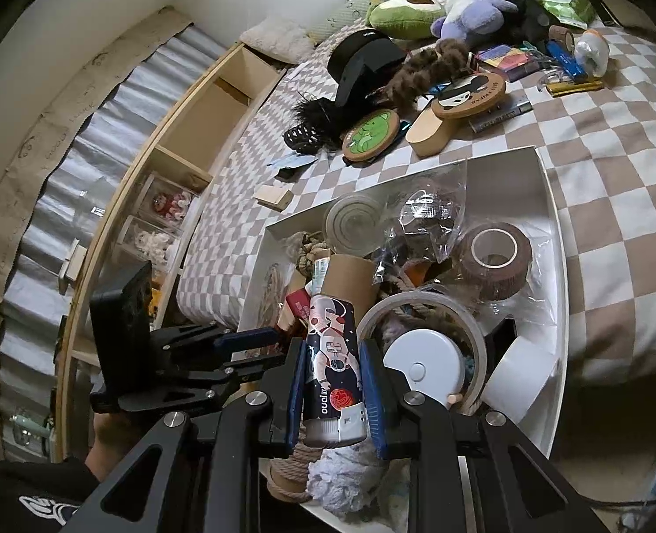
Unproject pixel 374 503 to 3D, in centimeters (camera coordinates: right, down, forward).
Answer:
(3.2, 16.6, 13.5)

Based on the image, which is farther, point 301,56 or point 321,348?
point 301,56

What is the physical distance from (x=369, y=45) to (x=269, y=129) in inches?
17.87

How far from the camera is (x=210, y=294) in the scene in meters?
0.510

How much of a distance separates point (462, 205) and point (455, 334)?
0.076 metres

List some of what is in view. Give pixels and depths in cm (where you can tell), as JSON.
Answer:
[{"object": "container", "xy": [556, 247]}, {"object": "astronaut-print tube", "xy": [333, 353], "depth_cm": 10.8}]

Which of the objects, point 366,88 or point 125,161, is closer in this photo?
point 366,88

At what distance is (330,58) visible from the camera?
46.1 centimetres

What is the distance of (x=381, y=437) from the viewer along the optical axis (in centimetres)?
6.5

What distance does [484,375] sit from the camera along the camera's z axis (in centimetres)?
12.2

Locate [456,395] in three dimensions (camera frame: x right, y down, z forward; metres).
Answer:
(0.069, 0.069, 0.123)

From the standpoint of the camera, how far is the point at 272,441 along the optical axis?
6.4cm

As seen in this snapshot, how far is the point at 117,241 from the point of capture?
0.683 m

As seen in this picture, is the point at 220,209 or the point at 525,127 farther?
the point at 220,209

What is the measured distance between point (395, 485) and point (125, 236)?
0.945 meters

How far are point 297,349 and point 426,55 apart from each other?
0.455 metres

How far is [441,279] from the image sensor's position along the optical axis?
0.151 metres

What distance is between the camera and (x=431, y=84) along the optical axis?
0.254 m
